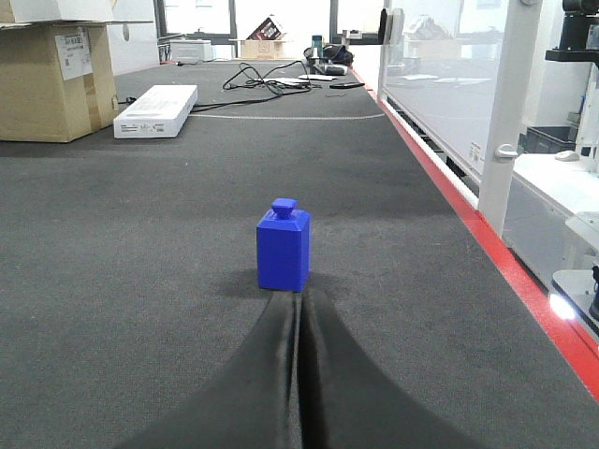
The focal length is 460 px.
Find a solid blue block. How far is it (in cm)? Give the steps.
Location: (284, 229)
Edge pixels: (256, 244), (309, 245)
Size in the image = √((309 - 256)² + (245 - 244)²) = 53 px
Physical size ≈ 5.2 cm
Distance = focal length × physical size / size in the image = 460 × 5.2 / 53 = 45.1 cm
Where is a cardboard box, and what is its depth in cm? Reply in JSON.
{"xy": [57, 86], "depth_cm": 98.5}
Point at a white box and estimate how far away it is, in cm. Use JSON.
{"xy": [159, 114], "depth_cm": 111.0}
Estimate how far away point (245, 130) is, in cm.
116.3
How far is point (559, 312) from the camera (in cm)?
43.5
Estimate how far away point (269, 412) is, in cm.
6.7
